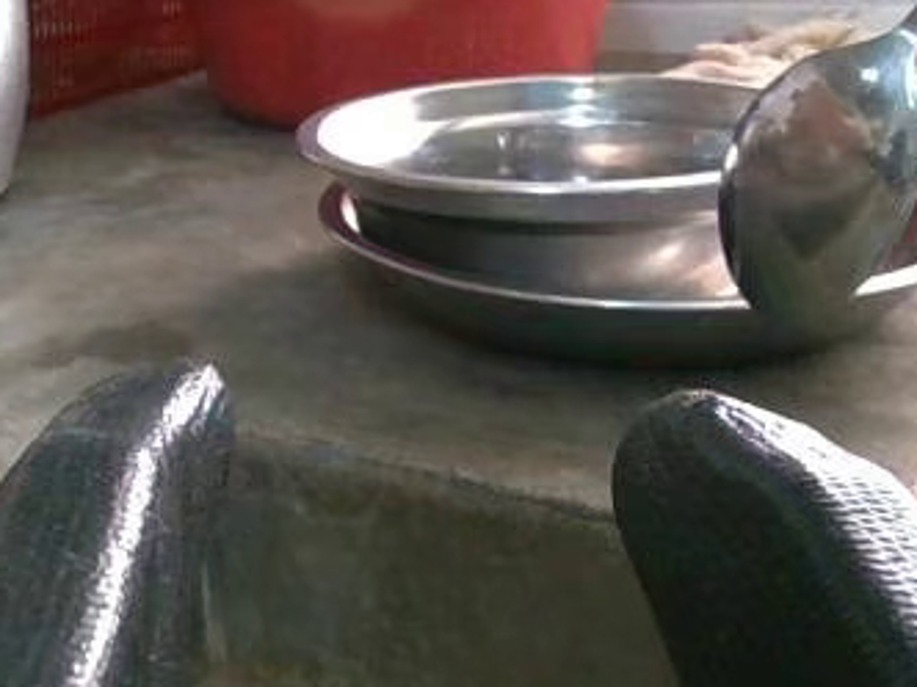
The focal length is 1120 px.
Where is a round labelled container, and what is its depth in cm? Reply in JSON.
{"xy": [360, 12], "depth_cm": 52.7}
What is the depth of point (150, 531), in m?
0.071
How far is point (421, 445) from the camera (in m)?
0.252
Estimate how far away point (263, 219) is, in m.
0.431
